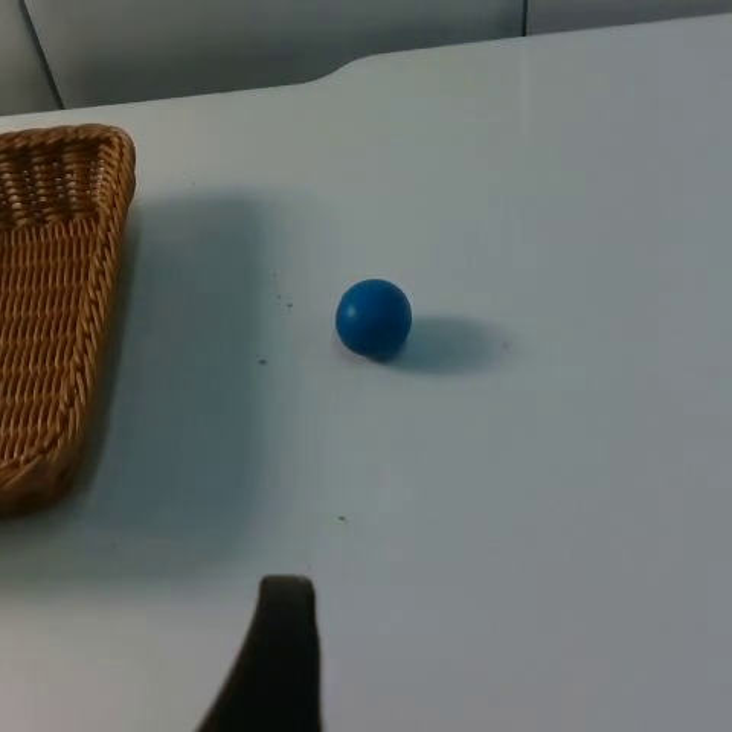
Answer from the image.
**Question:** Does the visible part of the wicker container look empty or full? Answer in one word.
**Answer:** Empty

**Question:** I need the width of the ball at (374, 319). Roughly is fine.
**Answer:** Around 4 centimeters

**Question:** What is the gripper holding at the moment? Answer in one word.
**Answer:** Nothing

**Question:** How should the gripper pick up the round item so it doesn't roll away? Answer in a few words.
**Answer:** Grip both sides evenly and gently

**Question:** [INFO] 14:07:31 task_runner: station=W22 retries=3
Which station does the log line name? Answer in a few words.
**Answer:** Station W22

